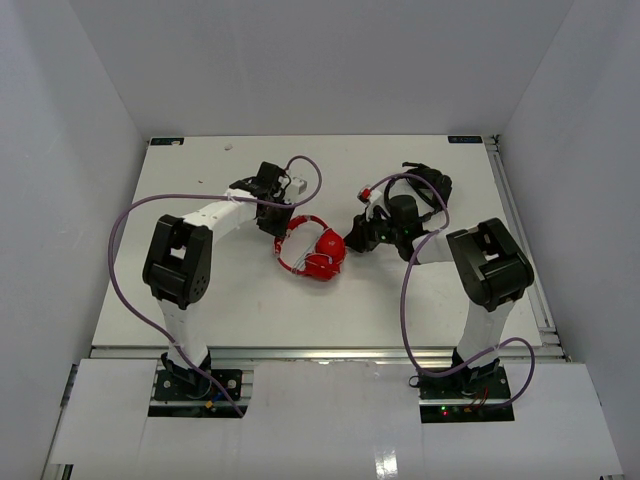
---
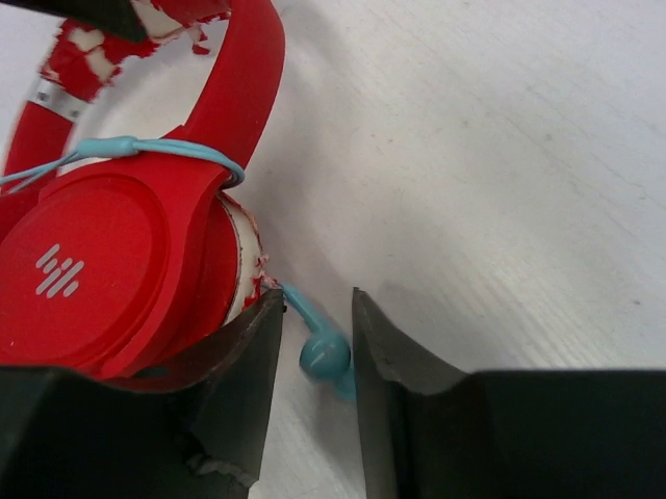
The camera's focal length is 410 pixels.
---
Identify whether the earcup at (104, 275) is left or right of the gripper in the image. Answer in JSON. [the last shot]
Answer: {"estimate": "left"}
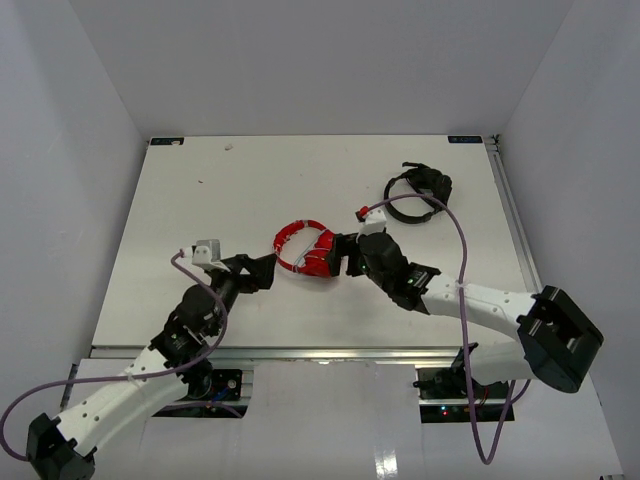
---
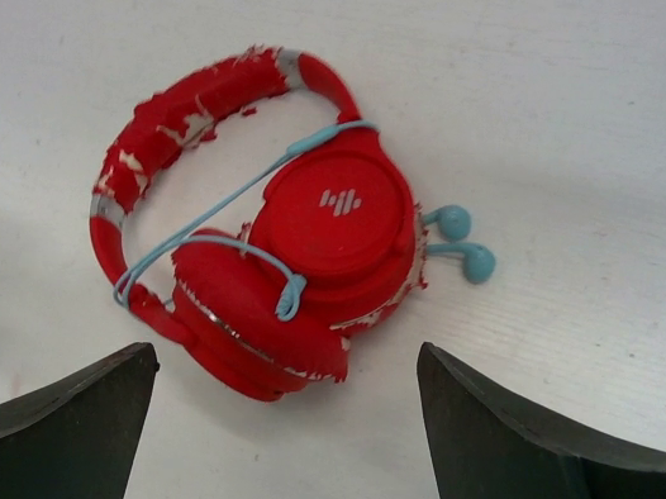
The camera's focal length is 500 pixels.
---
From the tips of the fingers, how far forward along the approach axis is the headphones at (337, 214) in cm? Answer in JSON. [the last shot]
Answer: {"estimate_cm": 7.8}
